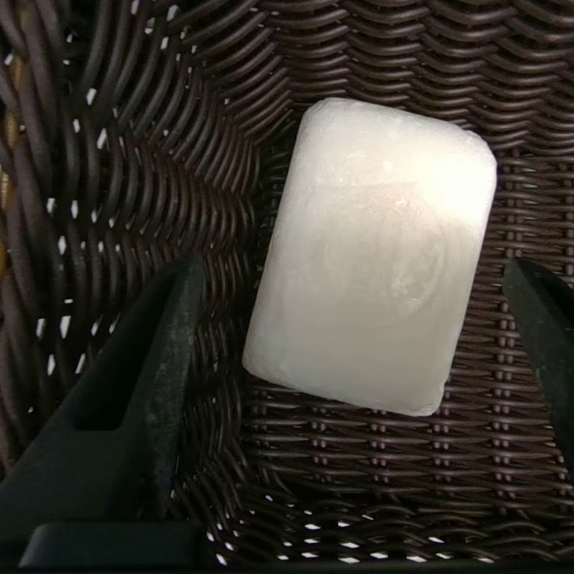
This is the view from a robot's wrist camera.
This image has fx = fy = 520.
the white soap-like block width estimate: 6.0 centimetres.
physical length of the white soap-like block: 8.7 centimetres.
